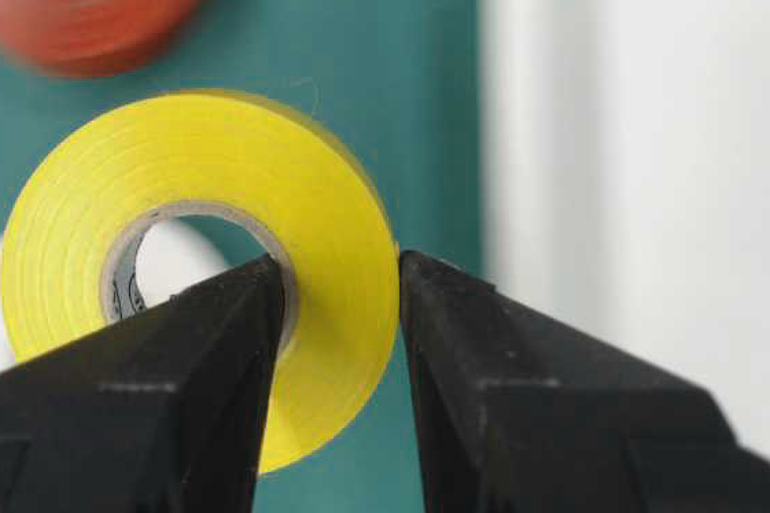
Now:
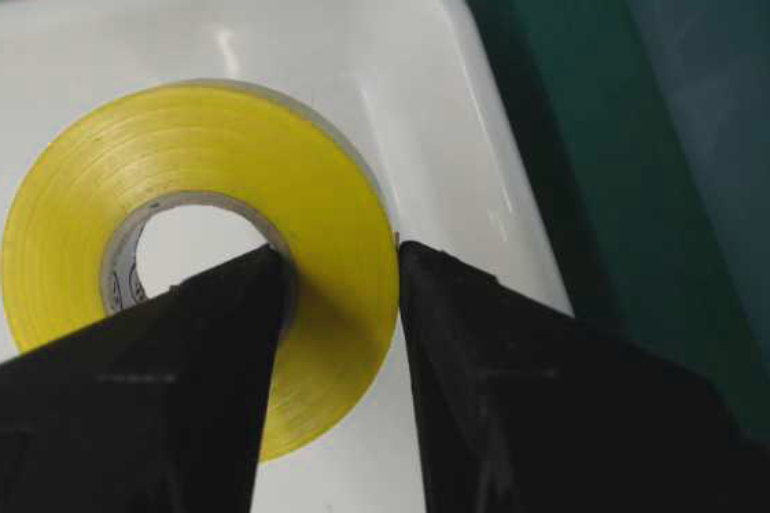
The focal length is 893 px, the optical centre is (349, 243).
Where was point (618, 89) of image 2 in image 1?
out of view
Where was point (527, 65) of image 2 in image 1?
out of view
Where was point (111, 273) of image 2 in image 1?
moved
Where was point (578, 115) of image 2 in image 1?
out of view
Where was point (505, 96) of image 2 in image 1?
out of view
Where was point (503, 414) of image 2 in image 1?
on the gripper
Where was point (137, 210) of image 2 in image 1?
moved
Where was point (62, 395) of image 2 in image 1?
on the gripper
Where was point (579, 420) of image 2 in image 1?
on the gripper
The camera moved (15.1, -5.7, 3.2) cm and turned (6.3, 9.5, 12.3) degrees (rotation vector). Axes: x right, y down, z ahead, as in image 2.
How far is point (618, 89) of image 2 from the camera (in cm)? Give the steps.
In image 1: out of view, so can't triangulate
Depth ≈ 28.6 cm
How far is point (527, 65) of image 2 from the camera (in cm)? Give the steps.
In image 1: out of view, so can't triangulate
Depth ≈ 28.4 cm
